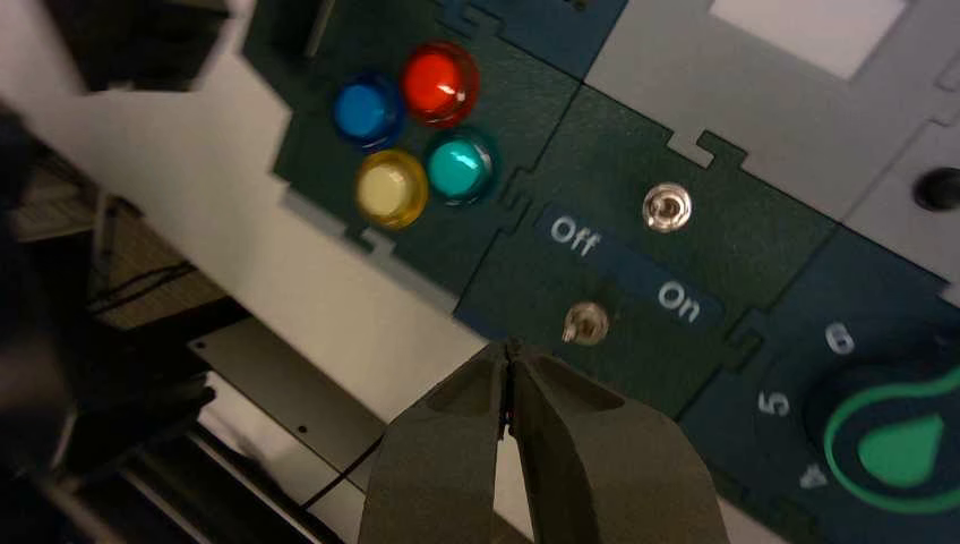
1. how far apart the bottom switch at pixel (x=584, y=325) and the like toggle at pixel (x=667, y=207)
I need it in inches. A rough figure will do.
2 inches
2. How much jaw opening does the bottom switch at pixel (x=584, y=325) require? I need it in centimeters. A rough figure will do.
2 centimeters
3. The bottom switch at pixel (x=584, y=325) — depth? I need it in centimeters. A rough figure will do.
19 centimeters
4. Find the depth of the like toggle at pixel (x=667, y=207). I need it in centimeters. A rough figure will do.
17 centimeters
